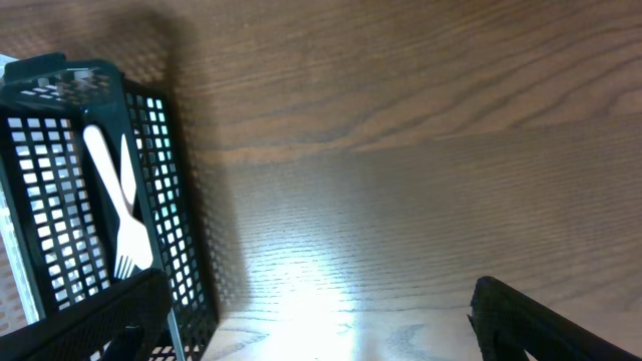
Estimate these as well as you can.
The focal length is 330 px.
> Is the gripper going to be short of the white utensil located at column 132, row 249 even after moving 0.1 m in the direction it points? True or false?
true
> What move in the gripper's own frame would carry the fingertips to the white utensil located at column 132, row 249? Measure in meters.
left 0.195 m; down 0.136 m; forward 0.204 m
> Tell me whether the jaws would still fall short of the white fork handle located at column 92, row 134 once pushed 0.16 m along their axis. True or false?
true
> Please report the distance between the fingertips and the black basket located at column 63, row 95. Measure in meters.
0.322 m
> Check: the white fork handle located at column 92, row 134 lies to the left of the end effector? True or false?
true
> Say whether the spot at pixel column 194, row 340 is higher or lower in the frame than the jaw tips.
lower
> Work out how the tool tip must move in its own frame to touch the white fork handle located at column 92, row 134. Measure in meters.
left 0.234 m; down 0.025 m; forward 0.249 m
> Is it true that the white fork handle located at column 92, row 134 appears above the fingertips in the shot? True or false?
true
